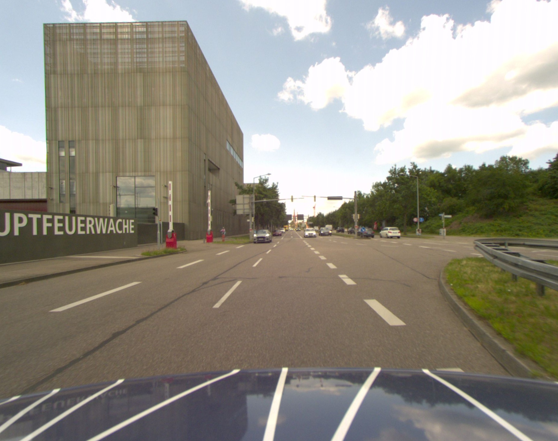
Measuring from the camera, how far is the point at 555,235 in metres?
34.9

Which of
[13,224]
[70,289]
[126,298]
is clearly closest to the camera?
[126,298]

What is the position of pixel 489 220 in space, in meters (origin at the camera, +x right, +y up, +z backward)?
(33.60, -0.10, -42.92)

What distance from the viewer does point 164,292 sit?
24.8ft

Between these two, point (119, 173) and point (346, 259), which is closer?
point (346, 259)

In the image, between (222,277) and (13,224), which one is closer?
(222,277)

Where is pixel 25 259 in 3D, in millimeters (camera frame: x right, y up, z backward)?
(-12002, -1856, -13188)

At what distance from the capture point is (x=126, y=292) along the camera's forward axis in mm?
7771

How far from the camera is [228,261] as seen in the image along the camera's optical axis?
14.4 m

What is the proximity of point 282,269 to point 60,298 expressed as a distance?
704cm

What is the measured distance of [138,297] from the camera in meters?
7.09

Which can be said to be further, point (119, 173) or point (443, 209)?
point (443, 209)

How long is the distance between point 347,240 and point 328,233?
1576 cm

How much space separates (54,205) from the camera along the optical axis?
35.0 m

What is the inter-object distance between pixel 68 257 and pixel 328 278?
592 inches

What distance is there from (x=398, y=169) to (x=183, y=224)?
37958mm

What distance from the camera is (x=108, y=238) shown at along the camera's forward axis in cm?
1905

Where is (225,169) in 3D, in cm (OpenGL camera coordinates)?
(-1018, 966, -5328)

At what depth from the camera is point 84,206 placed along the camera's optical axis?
34.8 m

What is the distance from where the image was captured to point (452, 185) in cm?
5625

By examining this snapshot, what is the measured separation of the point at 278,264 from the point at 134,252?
37.9 ft

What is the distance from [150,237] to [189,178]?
36.1 ft

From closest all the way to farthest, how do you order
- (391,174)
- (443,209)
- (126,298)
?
(126,298)
(391,174)
(443,209)
